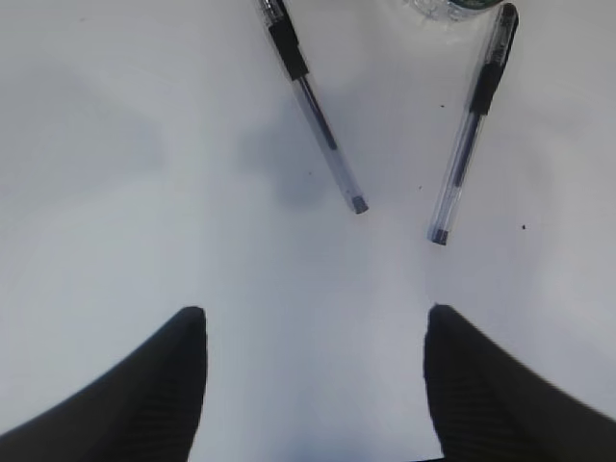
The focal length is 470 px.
Q1. what's the side-to-side gap from the fingers to the pen at (507, 19)
Report lengths in millimeters. Leave out the unit. Positive means right.
A1. 117

Q2. If the hand keeps moving straight where it points, how far until the fingertips are level with the pen at (507, 19), in millimeters? Leave out the unit.
A2. 213

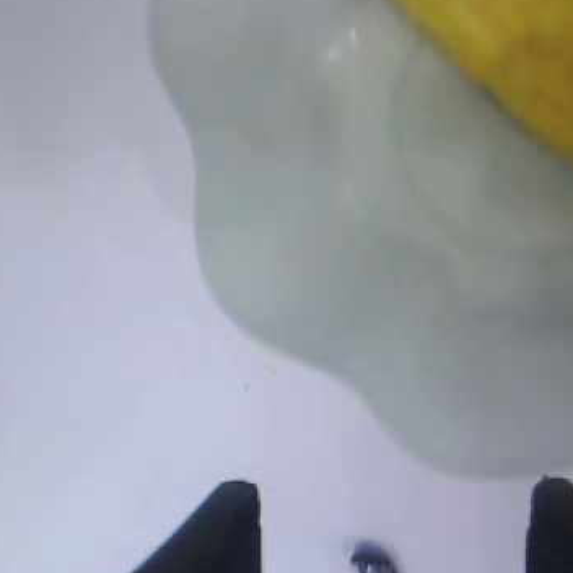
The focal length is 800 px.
Q3. what's the side-to-side gap from the fingers to the banana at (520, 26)
Report lengths in millimeters. Leave out the unit. Use signs: + is right.
A3. 35

Q4. If the hand keeps moving straight where it points, how far until the fingertips are level with the banana, in millimeters? Leave out the unit.
A4. 138

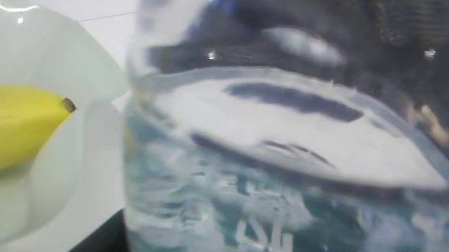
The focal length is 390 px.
Q5. what's the side-to-side gap from the fingers to the banana
Report lengths in millimeters. Leave out the unit. Use signs: + is right.
A5. -88

Q6. If the hand keeps moving straight where it points, how far until the fingertips are level with the banana, in millimeters? Leave out the unit.
A6. 48

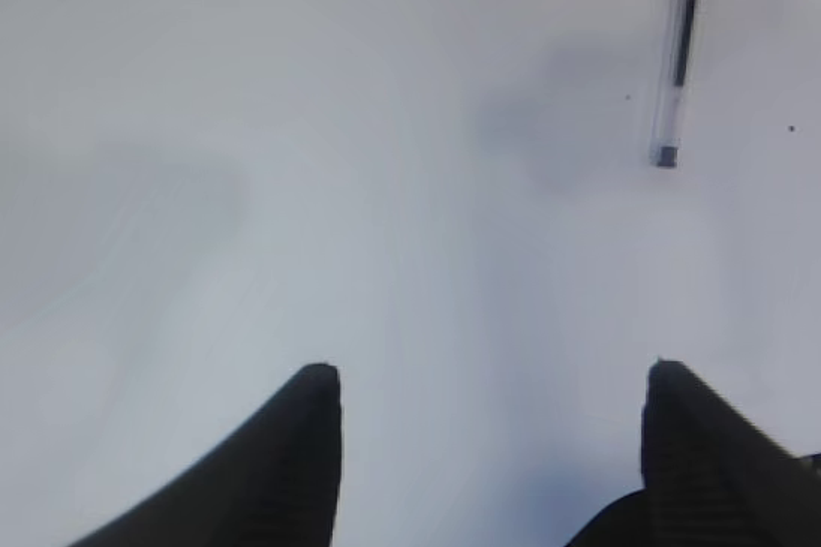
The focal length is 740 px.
Q7. what's the side-to-side gap from the fingers to the pen
Report lengths in millimeters. Leave out the unit. Use signs: + is right.
A7. 82

Q8. If the hand keeps moving straight where it points, how far until the fingertips are level with the pen, in millimeters? Leave out the unit.
A8. 232

